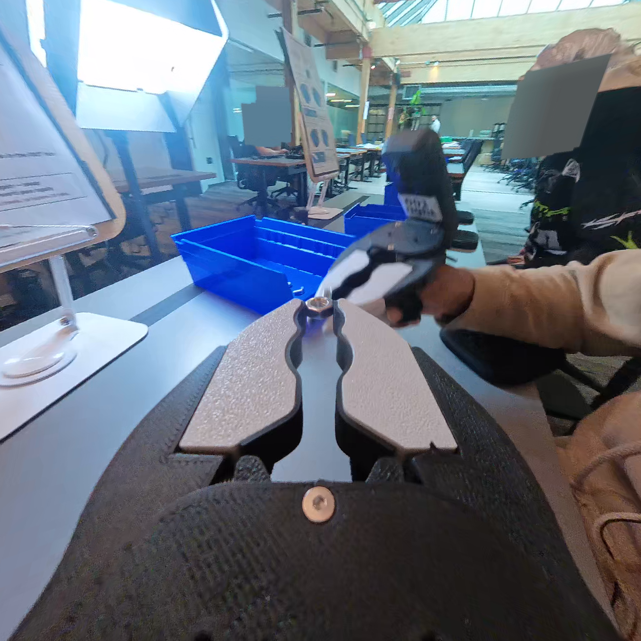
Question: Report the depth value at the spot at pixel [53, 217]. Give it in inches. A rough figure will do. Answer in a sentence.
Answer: In camera coordinates, the spot at pixel [53, 217] has a depth of 12 inches.

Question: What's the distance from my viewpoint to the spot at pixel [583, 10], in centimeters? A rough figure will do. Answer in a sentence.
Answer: From the viewpoint of this photo, the spot at pixel [583, 10] is 430 centimeters away.

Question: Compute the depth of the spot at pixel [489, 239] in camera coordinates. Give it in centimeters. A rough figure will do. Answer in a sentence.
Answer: In camera coordinates, the spot at pixel [489, 239] has a depth of 311 centimeters.

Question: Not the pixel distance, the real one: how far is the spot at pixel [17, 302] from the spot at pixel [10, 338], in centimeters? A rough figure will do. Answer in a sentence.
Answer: As the crow flies, the spot at pixel [17, 302] to the spot at pixel [10, 338] is 170 centimeters.

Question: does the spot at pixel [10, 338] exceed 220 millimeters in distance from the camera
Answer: yes

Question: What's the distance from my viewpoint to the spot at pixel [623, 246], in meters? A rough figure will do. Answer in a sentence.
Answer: The spot at pixel [623, 246] has a depth from the camera of 0.60 meters.

